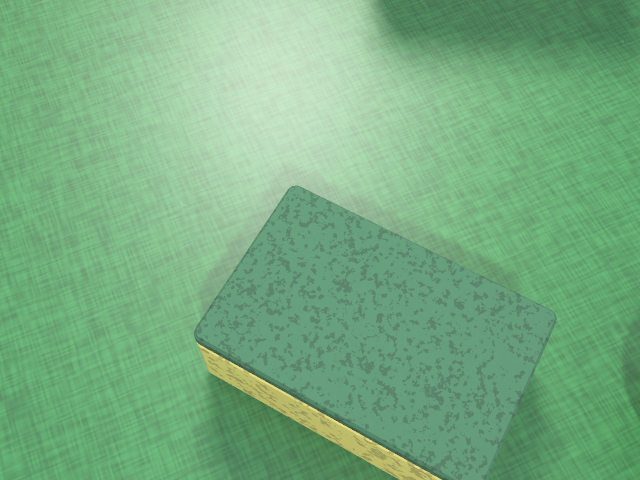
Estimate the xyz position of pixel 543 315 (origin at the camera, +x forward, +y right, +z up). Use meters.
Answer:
(0.264, 0.077, -0.026)

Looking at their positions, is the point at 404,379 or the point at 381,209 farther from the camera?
the point at 381,209

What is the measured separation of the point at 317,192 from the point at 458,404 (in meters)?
0.120

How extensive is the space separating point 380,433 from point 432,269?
0.201 feet

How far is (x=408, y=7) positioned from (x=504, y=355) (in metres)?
0.197

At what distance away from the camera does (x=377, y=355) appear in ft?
0.842

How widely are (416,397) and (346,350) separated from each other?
0.091 feet

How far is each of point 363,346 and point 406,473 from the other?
1.84 inches

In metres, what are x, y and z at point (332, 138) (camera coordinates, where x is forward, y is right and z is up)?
(0.344, 0.006, 0.046)

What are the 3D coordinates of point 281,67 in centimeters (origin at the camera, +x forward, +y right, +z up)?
(36.1, -1.8, 8.1)

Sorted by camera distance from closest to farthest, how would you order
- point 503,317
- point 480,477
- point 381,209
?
point 480,477 → point 503,317 → point 381,209

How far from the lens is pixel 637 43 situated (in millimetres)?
371

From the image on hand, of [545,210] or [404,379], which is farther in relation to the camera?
[545,210]

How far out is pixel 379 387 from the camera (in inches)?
9.91

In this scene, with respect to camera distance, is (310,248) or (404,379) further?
(310,248)

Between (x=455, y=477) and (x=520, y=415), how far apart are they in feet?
0.199

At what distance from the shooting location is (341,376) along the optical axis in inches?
9.96

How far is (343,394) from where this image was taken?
0.250 m

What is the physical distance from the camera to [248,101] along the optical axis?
352 mm

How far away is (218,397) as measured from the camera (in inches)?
11.43

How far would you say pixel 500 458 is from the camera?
0.282 m

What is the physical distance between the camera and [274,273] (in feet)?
0.884

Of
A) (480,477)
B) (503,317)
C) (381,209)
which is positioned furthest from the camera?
(381,209)
